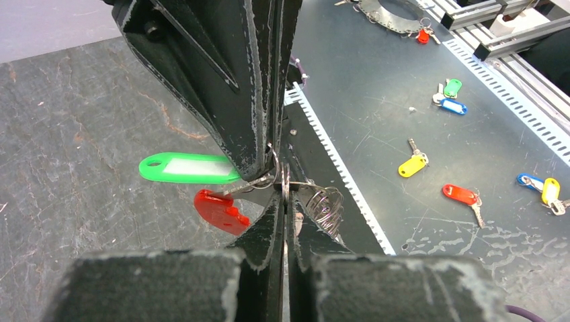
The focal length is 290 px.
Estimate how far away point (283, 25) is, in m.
0.108
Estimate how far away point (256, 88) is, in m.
0.106
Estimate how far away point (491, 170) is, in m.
0.460
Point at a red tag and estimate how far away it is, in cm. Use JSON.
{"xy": [454, 191], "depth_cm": 43.5}
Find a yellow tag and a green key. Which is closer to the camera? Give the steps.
Yellow tag: pixel (414, 164), depth ≈ 45.8 cm
Green key: pixel (169, 167), depth ≈ 12.6 cm
Compare the depths: 12.6 < 45.8
Closer to the camera: green key
